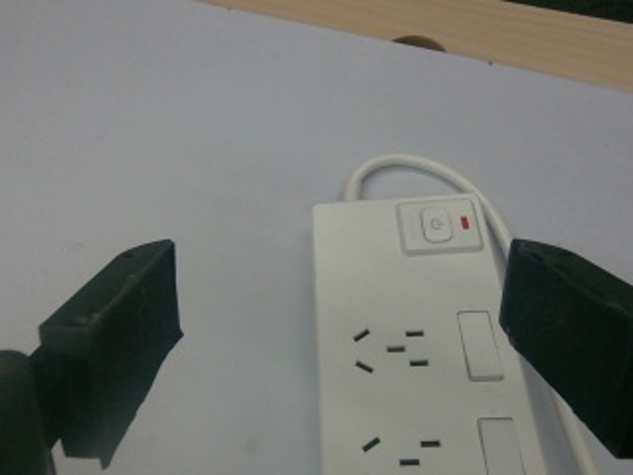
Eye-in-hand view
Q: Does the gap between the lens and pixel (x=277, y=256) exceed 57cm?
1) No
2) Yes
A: 1) No
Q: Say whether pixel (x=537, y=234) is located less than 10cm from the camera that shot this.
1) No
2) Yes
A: 1) No
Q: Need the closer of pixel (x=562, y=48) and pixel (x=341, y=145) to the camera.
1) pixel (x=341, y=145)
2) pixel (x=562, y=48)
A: 1) pixel (x=341, y=145)
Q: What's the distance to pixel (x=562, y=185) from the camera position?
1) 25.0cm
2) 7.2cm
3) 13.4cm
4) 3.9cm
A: 1) 25.0cm
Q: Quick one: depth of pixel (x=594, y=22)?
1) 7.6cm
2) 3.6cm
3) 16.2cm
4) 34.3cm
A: 4) 34.3cm
